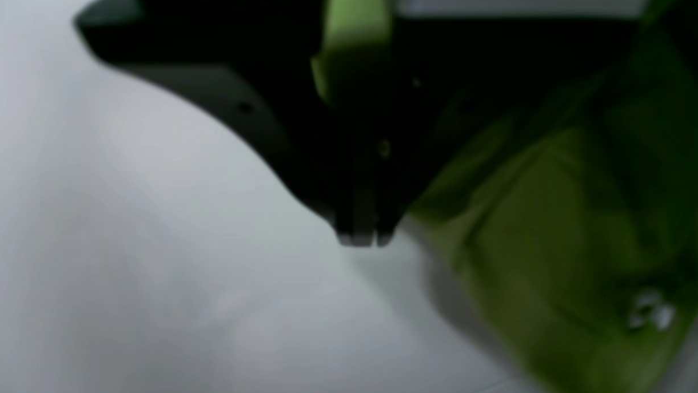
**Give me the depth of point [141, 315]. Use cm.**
18 centimetres

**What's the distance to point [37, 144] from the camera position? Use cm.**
17 centimetres

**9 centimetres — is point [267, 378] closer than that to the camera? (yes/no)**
no

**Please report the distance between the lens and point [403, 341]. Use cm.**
18 centimetres

